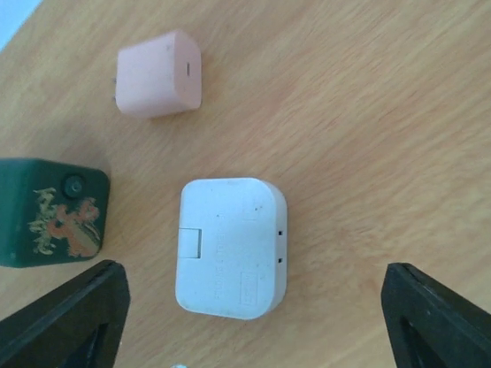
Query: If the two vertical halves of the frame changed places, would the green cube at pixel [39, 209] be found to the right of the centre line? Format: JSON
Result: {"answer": "yes"}
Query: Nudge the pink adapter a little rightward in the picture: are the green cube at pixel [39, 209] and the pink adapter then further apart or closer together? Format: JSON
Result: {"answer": "further apart"}
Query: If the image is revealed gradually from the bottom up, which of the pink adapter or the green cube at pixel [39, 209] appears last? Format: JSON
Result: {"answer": "the pink adapter"}
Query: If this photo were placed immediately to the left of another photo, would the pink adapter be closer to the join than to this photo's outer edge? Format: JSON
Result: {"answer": "no"}
